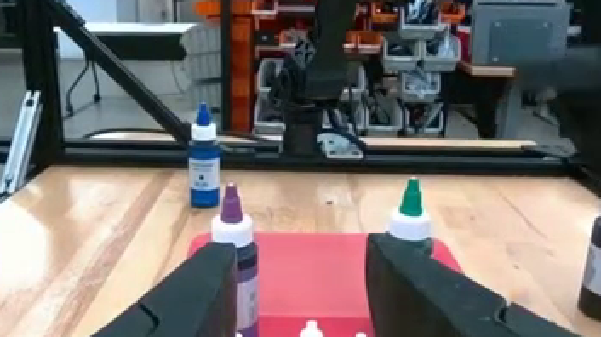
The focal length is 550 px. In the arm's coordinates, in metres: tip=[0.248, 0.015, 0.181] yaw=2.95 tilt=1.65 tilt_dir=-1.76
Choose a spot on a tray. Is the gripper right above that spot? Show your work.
Tray: at (290, 288)
Where the gripper would land: below the image
Gap right in the image ≈ 0.019 m
Gap up in the image ≈ 0.282 m
Image right, in the arm's axes = (cos(yaw), sin(yaw)) = (cos(2.95), sin(2.95)) = (-0.982, 0.190)
Image up, in the arm's axes = (-sin(yaw), cos(yaw)) = (-0.190, -0.982)
Move = gap right · image right + gap up · image up = 0.019 · (-0.982, 0.190) + 0.282 · (-0.190, -0.982) = (-0.072, -0.273) m
Goal = tip + move = (0.248, 0.015) + (-0.072, -0.273) = (0.176, -0.258) m
Length of the move = √((-0.072)² + (-0.273)²) = 0.282 m
Lined up (within 0.02 m)? 0.282 ≥ 0.02, so no
